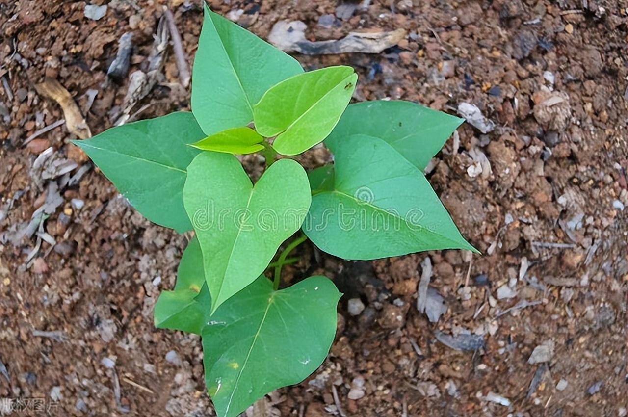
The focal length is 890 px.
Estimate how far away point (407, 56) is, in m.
0.564
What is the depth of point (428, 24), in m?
0.573
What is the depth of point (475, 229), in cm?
54.4
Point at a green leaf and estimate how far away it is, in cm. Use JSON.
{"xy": [379, 206], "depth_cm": 43.8}
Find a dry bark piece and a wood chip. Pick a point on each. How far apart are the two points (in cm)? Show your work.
Dry bark piece: pixel (345, 45), depth ≈ 55.9 cm
Wood chip: pixel (66, 106), depth ≈ 57.9 cm
Gap in the image plane ≈ 18.5 cm
Depth gap = 57.9 - 55.9 = 2.0 cm
Distance = sqrt(gap in the image plane^2 + depth gap^2) = sqrt(18.5^2 + 2.0^2) = 18.6 cm
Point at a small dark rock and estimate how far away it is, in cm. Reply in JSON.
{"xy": [460, 341], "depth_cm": 54.8}
